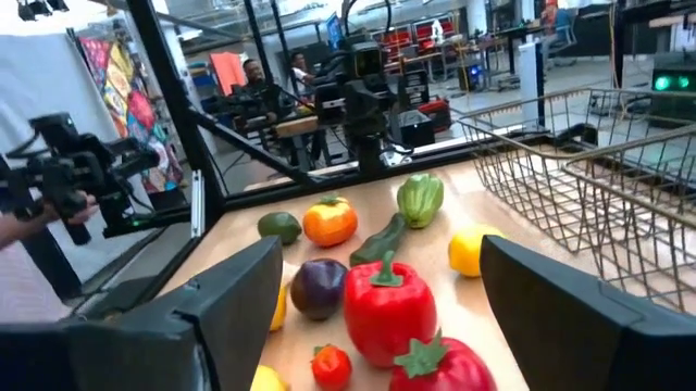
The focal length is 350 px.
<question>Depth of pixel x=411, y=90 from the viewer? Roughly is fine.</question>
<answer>~24 in.</answer>
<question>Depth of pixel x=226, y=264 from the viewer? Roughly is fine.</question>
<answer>~3 in.</answer>
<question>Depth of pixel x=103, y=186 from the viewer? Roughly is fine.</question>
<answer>~29 in.</answer>
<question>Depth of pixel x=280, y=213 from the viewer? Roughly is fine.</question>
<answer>~22 in.</answer>
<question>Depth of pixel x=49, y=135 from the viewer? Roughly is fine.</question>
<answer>~26 in.</answer>
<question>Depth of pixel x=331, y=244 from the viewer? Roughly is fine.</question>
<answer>~21 in.</answer>
